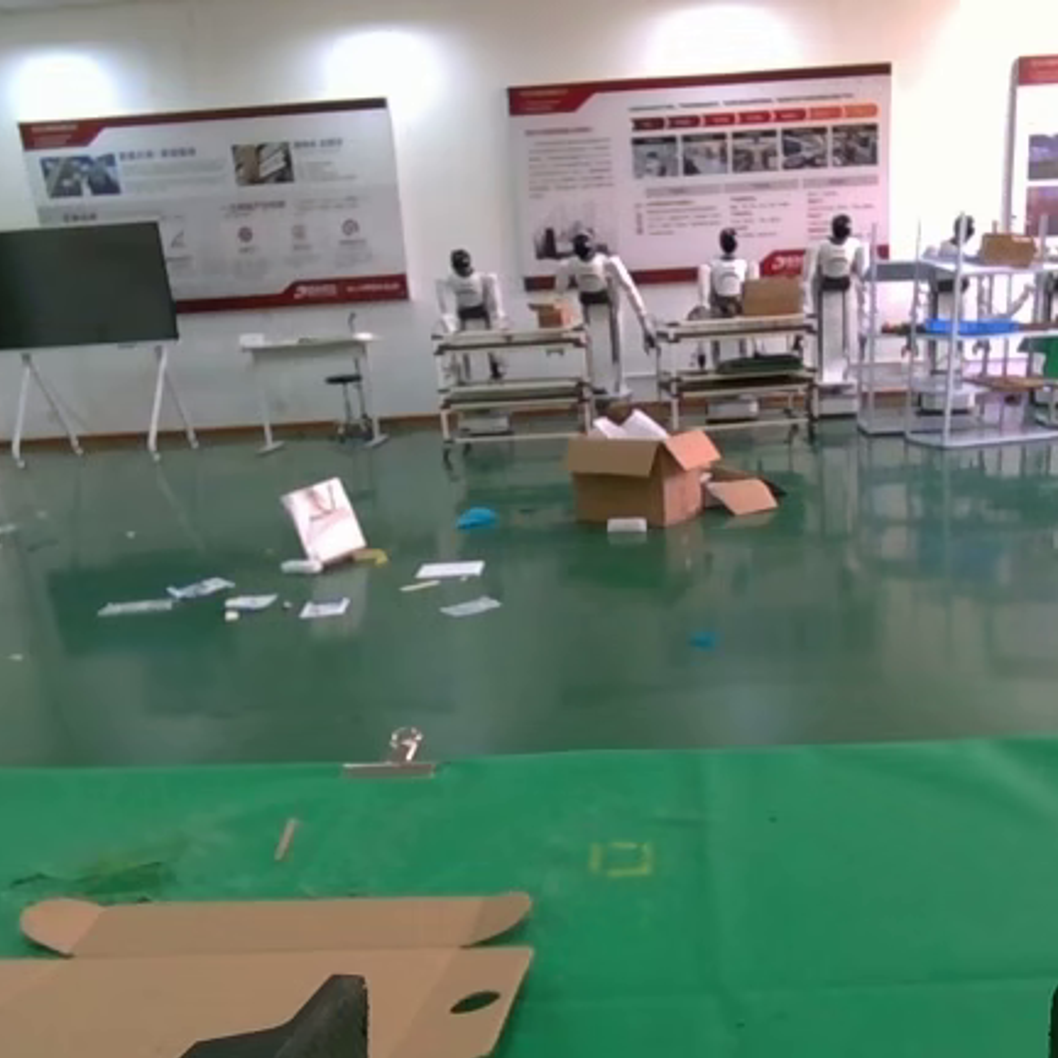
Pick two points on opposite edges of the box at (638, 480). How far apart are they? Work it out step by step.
Actual span ≈ 58.7 cm
Edges: (575, 483), (702, 477)
Span in the image = √((702 − 575)² + (483 − 477)²) = 127 px
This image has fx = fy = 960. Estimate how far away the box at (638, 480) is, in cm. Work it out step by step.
Distance from the camera = focal length × actual span ÷ span in the image = 960 × 58.7 ÷ 127 = 443.7 cm
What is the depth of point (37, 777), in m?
0.77
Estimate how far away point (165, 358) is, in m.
6.61
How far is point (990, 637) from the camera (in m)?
3.27
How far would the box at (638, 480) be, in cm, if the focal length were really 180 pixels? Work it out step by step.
Distance from the camera = focal length × actual span ÷ span in the image = 180 × 58.7 ÷ 127 = 83.2 cm
